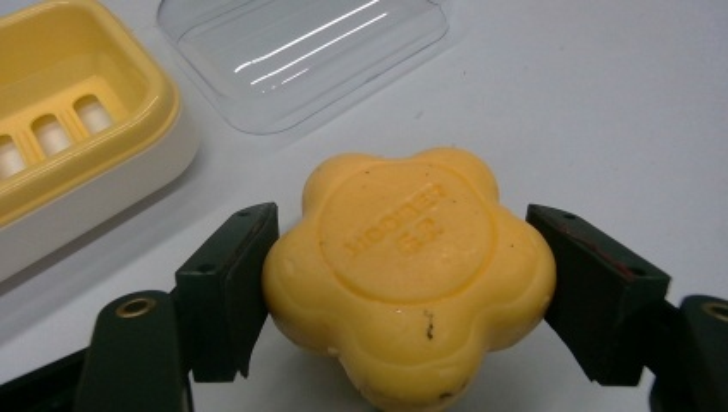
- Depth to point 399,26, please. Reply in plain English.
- Relative to the camera, point 399,26 sits at a depth of 7.7 in.
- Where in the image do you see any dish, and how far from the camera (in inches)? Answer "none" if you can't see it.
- 78,129, 6.0 in
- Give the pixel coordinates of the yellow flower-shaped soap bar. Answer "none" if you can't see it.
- 412,265
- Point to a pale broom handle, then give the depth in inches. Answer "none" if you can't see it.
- none
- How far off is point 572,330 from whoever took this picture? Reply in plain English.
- From where the picture was taken, point 572,330 is about 3.0 in away.
